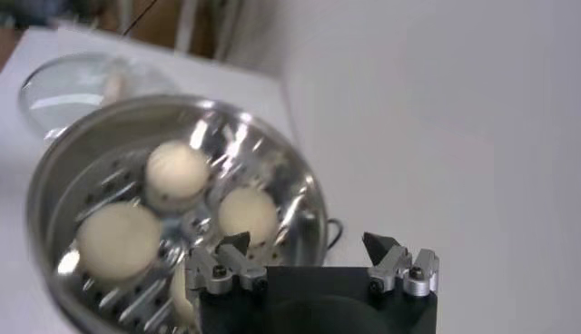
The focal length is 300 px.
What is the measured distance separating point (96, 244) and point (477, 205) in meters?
0.41

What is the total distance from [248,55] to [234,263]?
1.30 m

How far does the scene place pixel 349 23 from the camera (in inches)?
25.80

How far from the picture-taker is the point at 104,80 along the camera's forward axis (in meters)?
0.64

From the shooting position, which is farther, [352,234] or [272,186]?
[352,234]

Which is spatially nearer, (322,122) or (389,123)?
(389,123)

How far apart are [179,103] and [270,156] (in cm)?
14.3

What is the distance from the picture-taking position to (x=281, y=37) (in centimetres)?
100.2

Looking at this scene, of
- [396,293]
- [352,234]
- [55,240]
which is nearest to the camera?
[396,293]

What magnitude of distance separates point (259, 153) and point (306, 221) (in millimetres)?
130

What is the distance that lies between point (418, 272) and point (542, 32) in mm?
328

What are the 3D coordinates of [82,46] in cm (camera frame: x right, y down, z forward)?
(-48.5, -27.8, 67.5)

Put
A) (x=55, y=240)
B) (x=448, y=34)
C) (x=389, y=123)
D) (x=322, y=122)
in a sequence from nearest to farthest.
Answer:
(x=55, y=240), (x=448, y=34), (x=389, y=123), (x=322, y=122)

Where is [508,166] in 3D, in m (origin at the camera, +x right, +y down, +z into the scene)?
(0.239, -0.002, 0.327)

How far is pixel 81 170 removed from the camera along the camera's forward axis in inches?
13.45

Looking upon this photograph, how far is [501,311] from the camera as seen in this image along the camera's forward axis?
1.030ft

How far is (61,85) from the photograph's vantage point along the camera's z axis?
0.58 meters

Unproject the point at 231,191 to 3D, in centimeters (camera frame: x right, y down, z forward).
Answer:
(-8.1, 3.1, 38.9)

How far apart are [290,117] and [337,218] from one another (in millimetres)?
358

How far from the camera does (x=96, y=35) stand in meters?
0.72

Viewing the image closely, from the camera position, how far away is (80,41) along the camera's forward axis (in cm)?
68.2

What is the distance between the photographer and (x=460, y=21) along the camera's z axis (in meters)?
0.41

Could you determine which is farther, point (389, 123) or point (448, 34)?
point (389, 123)
